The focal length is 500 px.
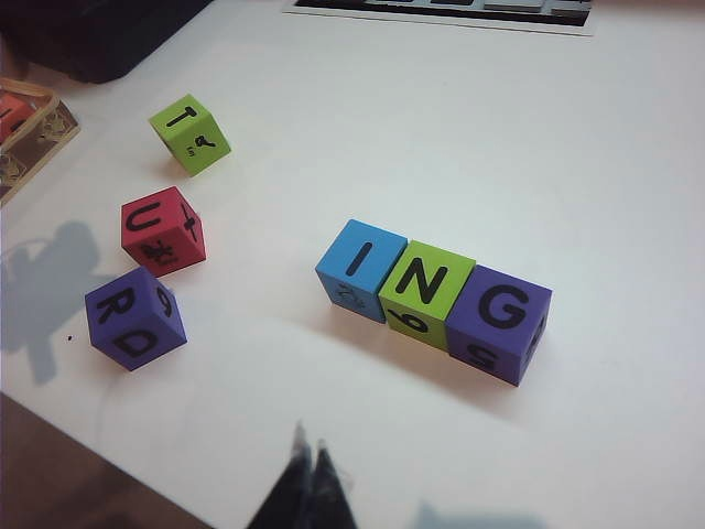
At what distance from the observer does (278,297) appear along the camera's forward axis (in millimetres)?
418

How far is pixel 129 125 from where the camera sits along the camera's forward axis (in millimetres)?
608

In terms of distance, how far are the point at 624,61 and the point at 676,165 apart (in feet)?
0.468

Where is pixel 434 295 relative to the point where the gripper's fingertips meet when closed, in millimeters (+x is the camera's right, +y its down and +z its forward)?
(59, -15, 233)

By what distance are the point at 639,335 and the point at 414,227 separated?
0.606 ft

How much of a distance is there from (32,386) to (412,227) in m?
0.345

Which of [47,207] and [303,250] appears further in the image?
[47,207]

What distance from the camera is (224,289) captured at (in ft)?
1.427

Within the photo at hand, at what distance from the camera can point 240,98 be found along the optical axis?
0.591 meters

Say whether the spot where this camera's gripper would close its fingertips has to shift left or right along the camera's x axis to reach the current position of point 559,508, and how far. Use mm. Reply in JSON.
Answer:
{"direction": "right", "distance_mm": 125}

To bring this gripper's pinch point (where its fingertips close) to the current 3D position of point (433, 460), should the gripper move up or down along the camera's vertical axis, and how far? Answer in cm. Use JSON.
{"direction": "down", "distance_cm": 8.8}

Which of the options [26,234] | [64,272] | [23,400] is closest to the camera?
[23,400]

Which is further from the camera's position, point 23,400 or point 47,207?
point 47,207

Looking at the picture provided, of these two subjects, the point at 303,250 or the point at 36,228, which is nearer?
the point at 303,250

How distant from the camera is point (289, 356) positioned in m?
0.384

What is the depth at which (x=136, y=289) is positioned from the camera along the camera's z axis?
387 millimetres

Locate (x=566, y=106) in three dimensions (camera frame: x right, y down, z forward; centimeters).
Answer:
(19.4, -14.6, 46.9)

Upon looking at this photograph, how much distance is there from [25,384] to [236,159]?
281mm

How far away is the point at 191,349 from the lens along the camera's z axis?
1.332 feet

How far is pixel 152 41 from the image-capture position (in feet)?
2.253

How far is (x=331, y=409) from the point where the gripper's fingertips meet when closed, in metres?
0.266

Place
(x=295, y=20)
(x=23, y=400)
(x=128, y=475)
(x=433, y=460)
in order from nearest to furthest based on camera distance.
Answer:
(x=433, y=460)
(x=128, y=475)
(x=23, y=400)
(x=295, y=20)

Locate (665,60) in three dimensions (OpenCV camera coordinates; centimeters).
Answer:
(29.1, -19.2, 47.6)

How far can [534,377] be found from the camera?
1.102 ft

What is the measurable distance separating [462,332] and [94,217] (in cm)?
41.2

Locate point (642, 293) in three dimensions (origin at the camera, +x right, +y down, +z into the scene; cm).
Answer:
(19.9, 2.2, 35.2)

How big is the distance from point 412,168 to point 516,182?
9.5 centimetres
